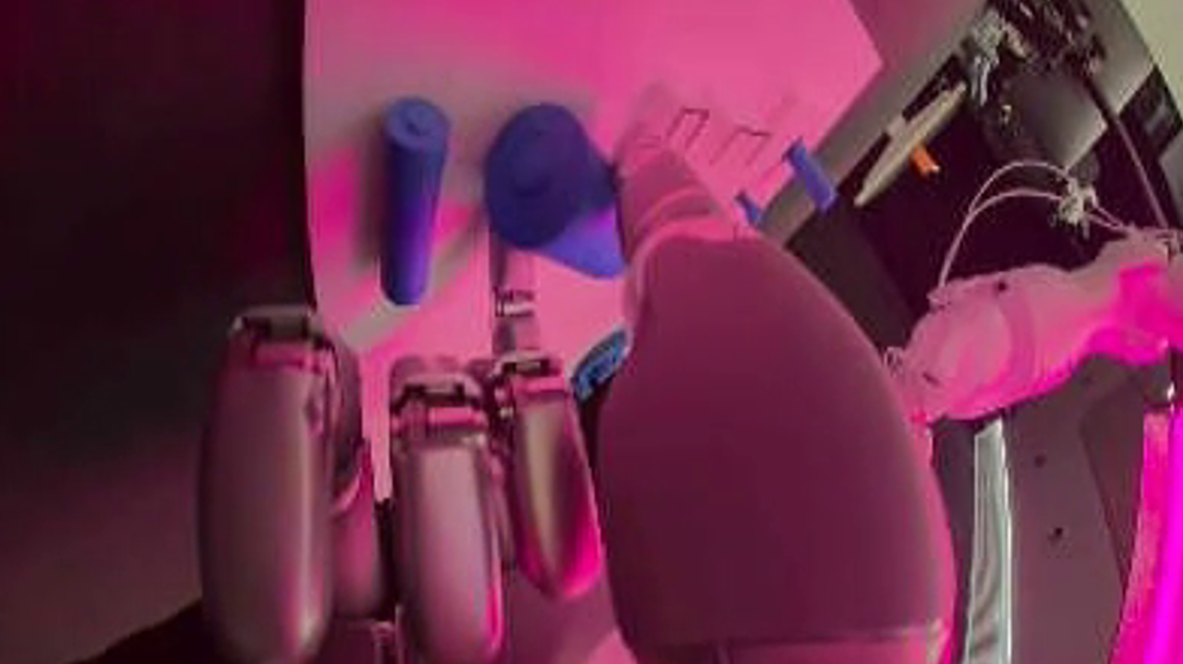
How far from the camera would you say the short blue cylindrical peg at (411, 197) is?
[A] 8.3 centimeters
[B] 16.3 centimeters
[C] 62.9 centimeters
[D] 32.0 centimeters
A
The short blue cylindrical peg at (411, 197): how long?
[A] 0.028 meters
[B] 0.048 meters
B
